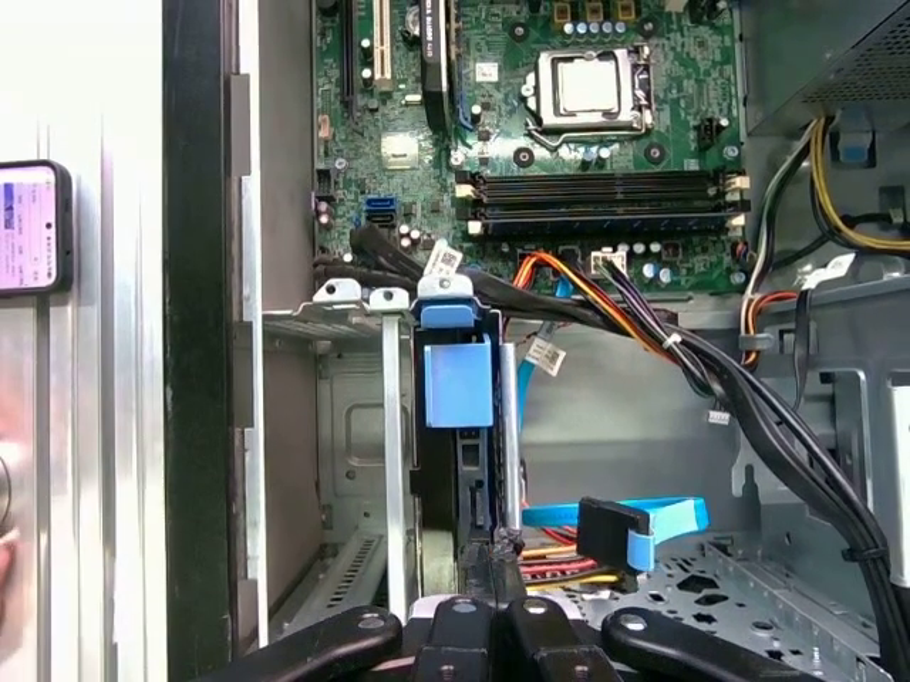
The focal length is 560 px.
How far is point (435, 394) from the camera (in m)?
0.177
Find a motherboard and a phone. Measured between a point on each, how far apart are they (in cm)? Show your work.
Motherboard: at (504, 128), depth ≈ 32.2 cm
Phone: at (36, 188), depth ≈ 32.8 cm
Difference across the image ≈ 27.7 cm
Depth difference = 32.8 - 32.2 = 0.6 cm
Distance = √(difference across the image² + depth difference²) = √(27.7² + 0.6²) = 27.7 cm
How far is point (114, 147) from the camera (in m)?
0.343
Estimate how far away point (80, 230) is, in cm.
34.0
